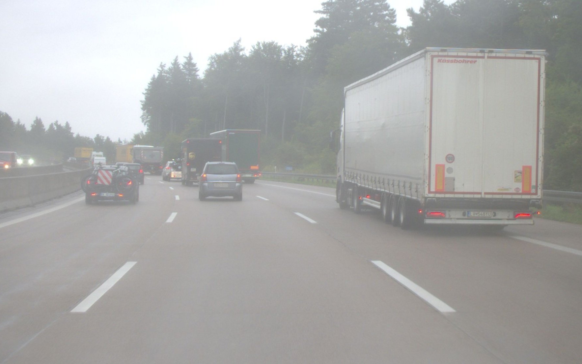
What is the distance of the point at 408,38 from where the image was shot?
22.8m

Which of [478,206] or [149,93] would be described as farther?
[149,93]

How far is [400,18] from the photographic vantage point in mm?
22718

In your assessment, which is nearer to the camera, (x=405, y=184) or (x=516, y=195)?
(x=516, y=195)

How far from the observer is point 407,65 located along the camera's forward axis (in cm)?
2294

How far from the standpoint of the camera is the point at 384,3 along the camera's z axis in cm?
2275

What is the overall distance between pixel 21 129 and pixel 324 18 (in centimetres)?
1820

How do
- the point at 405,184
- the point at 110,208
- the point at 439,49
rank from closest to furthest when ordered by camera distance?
the point at 439,49 → the point at 405,184 → the point at 110,208

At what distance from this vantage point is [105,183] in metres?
38.6

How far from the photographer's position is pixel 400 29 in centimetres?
2283

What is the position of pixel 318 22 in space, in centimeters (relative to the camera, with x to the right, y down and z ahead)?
(55, -322, 2295)

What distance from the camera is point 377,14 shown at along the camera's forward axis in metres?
22.9

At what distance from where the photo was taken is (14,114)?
3809 centimetres

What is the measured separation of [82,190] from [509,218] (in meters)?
19.3

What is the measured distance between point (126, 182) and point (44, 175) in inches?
109

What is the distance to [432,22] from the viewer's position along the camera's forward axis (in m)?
22.8

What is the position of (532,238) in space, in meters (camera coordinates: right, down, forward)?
(4.92, 1.14, 23.00)

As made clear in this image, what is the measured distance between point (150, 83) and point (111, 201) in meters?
4.24

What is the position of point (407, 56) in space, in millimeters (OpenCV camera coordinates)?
(2359, -2518, 22839)

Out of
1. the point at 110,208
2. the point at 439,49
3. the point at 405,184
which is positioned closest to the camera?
the point at 439,49

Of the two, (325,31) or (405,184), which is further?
(405,184)

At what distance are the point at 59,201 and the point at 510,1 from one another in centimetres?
2044

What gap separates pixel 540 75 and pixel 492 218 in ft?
10.0
